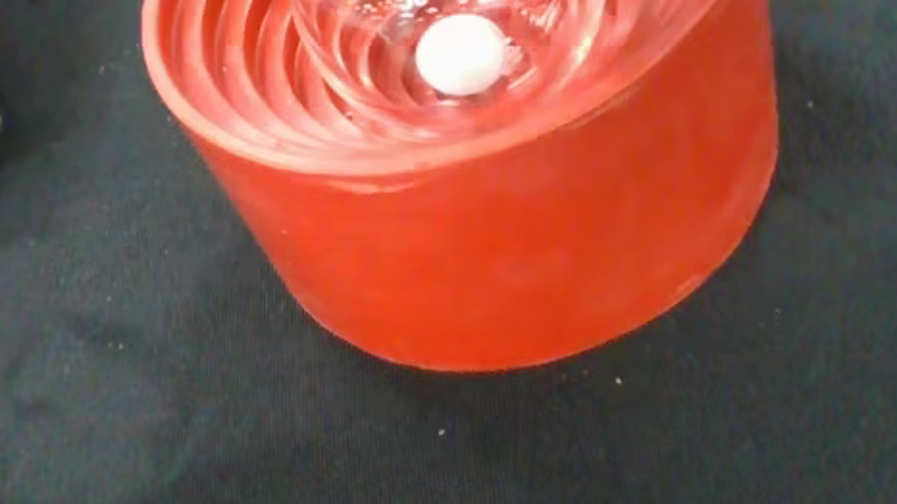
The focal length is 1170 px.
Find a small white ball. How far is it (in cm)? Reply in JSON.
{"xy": [462, 49], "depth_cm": 16.4}
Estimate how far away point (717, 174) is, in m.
0.170
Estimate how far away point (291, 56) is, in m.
0.191
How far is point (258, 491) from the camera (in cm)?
18.4
